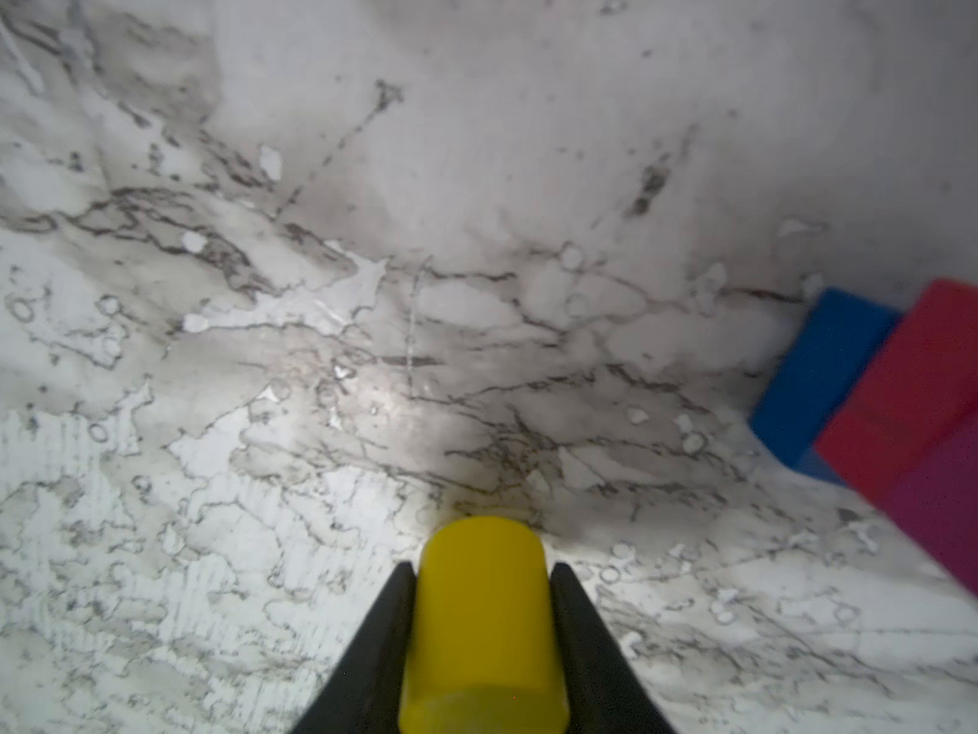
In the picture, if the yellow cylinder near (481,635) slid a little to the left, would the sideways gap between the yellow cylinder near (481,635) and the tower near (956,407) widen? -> yes
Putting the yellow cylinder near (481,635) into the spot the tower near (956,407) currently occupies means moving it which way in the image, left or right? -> right
